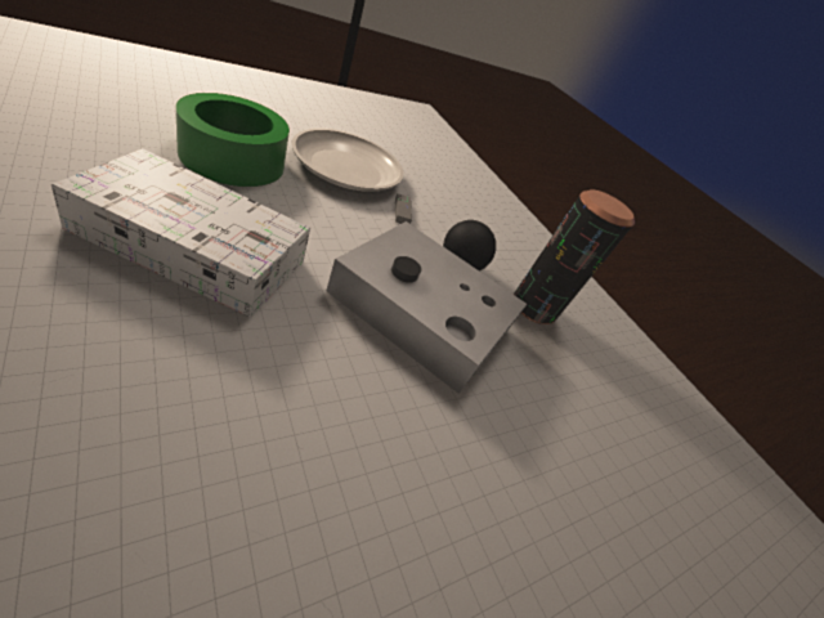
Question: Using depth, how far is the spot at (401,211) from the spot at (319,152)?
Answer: Approx. 146 mm.

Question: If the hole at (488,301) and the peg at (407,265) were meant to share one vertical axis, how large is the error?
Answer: Approx. 80 mm.

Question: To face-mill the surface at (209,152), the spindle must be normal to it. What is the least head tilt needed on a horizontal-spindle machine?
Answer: Approx. 0 deg.

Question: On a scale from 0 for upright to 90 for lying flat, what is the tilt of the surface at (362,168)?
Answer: Approx. 90 deg.

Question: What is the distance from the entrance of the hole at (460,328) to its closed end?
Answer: Approx. 11 mm.

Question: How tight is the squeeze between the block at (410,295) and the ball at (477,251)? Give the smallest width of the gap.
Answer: Approx. 15 mm.

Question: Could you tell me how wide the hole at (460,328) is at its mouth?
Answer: Approx. 27 mm.

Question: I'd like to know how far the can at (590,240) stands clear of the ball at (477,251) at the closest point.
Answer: Approx. 38 mm.

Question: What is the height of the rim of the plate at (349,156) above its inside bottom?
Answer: Approx. 16 mm.

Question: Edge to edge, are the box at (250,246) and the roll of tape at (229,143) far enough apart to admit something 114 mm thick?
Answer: No.

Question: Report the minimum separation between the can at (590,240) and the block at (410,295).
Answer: Approx. 33 mm.

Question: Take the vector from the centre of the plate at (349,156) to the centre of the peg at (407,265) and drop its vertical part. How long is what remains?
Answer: Approx. 237 mm.

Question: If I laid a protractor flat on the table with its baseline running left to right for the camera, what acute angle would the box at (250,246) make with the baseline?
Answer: Approx. 17 deg.

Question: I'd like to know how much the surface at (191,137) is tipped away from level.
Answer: Approx. 90 deg.

